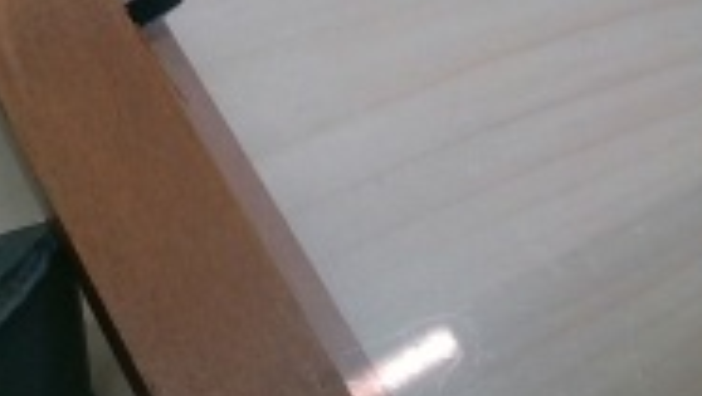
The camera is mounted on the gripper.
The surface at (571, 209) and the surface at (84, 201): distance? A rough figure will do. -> Approx. 4 inches
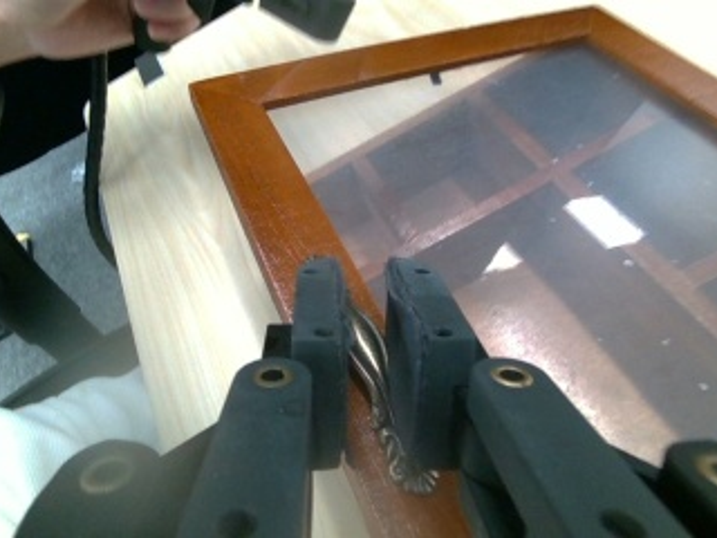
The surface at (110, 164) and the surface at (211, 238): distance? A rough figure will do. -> Approx. 5 inches
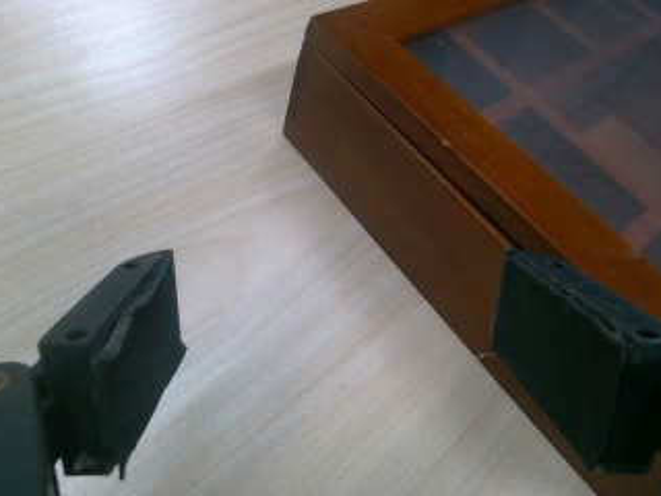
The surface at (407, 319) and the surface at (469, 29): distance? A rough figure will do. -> Approx. 5 inches
